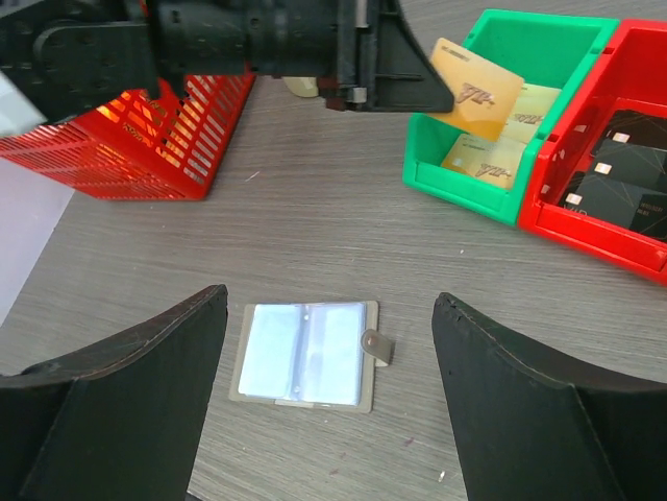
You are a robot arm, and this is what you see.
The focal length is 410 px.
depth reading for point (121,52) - 21.4 cm
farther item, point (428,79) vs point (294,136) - Point (294,136)
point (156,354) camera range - 9.3 cm
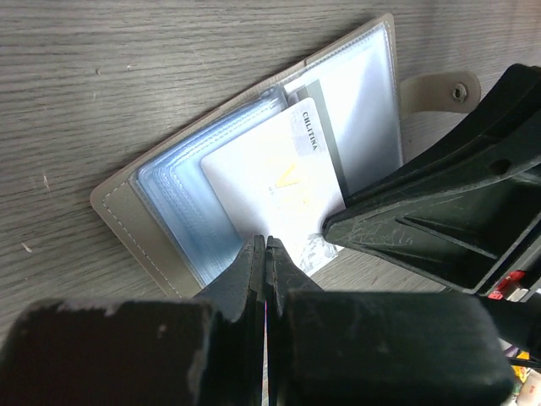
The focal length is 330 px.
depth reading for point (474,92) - 16.6 cm
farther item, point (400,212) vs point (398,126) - Point (398,126)
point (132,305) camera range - 3.4 cm
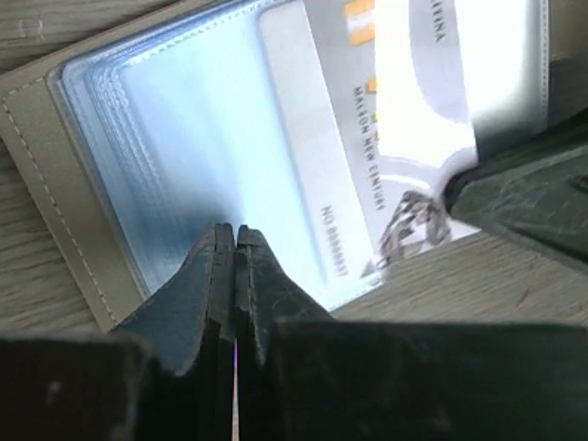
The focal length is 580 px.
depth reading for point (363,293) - 18.3 cm
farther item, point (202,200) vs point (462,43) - Point (462,43)
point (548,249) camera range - 18.1 cm
